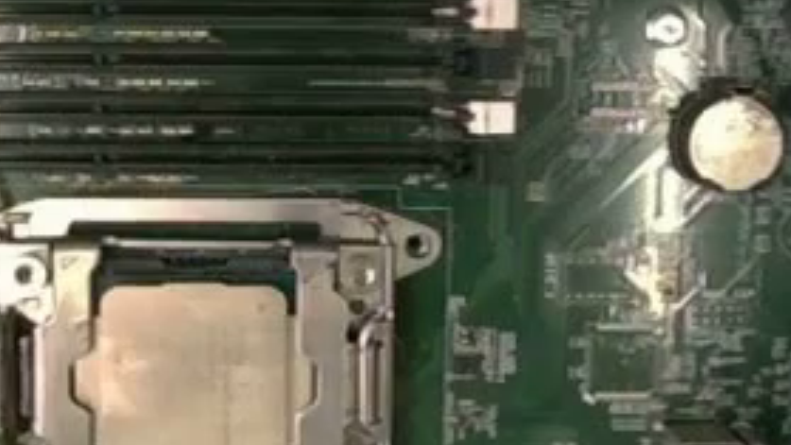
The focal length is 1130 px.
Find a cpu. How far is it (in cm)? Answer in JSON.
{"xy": [191, 386], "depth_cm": 23.5}
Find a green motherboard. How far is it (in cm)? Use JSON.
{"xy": [602, 347], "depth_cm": 24.6}
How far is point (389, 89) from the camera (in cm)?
23.7
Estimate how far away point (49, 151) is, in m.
0.24
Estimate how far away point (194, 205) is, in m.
0.24
